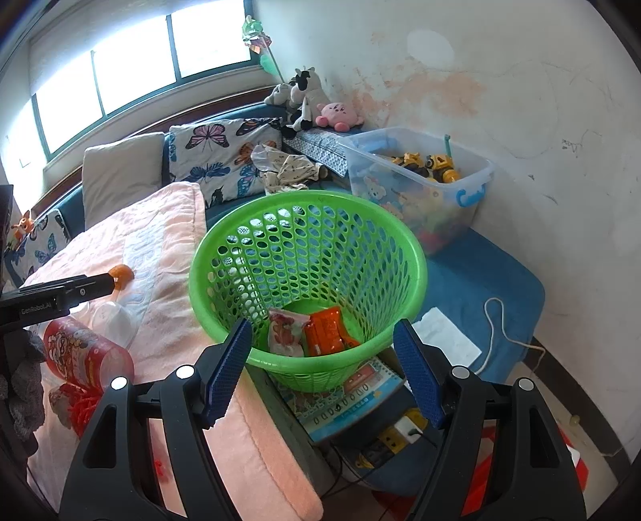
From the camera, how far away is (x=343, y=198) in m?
0.349

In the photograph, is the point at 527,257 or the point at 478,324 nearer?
the point at 478,324

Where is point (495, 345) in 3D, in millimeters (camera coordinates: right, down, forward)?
(393, 197, 433)

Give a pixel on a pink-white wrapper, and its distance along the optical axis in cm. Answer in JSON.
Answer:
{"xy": [284, 334], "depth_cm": 41.4}

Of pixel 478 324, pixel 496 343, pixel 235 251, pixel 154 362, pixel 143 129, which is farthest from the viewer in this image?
pixel 143 129

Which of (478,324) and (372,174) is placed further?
(372,174)

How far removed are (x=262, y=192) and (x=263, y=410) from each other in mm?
979

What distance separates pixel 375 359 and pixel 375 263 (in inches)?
7.34

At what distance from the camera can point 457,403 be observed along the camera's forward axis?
0.192 ft

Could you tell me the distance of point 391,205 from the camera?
67.7 centimetres

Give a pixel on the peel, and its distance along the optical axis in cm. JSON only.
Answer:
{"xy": [122, 273], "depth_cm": 26.5}

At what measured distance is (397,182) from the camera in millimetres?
606

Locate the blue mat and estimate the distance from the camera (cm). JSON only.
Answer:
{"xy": [481, 272], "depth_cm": 58.7}

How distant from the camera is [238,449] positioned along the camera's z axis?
13.3 centimetres

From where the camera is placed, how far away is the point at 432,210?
0.566m

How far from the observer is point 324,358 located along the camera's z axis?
182 millimetres

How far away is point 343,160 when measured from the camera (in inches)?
34.57

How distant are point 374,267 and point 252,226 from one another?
0.189 metres

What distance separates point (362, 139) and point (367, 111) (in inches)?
11.66

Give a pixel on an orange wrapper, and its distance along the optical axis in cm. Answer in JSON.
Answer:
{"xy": [326, 330], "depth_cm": 43.6}

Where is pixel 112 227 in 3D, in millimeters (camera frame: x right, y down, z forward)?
(-467, -70, 400)

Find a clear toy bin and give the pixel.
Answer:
(421, 188)

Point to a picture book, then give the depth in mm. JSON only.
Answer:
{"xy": [348, 396], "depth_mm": 373}
